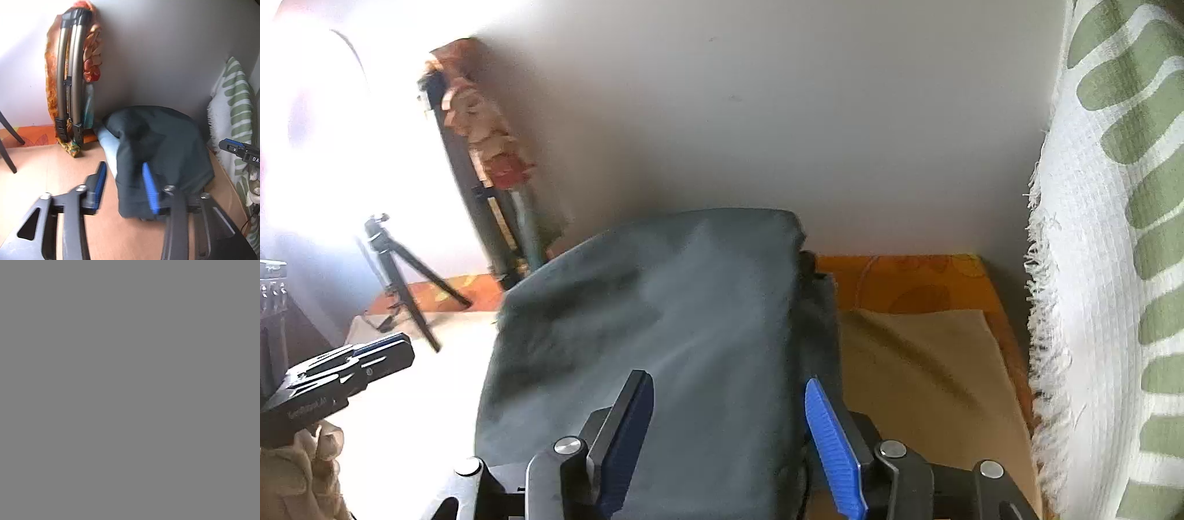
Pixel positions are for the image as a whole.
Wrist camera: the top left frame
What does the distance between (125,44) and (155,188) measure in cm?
28.7

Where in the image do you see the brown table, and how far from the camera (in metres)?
(37, 180), 0.172 metres

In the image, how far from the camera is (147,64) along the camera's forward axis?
282mm

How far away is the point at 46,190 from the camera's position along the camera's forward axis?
16.5 centimetres

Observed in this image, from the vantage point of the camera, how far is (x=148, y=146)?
0.23 metres

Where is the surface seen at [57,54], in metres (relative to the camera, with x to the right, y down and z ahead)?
(-0.127, -0.136, 0.159)

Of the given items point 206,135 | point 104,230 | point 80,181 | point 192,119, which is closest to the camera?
point 104,230

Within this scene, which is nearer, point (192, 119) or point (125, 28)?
point (125, 28)

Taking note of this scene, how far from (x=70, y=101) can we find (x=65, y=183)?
152 millimetres

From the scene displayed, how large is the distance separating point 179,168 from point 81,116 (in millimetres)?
219

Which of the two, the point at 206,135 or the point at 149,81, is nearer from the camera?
the point at 149,81

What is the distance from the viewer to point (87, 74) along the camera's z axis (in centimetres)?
19.7

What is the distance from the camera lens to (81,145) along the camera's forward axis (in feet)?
0.80

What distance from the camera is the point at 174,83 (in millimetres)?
338

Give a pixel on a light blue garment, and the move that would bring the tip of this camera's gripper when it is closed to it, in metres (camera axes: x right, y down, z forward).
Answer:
(110, 148), offset (-0.035, -0.002, 0.113)

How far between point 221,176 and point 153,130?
0.36m

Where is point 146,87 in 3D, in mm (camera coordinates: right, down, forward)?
(46, -118, 326)

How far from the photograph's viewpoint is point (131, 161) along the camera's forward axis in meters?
0.20

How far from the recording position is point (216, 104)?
38.7 cm
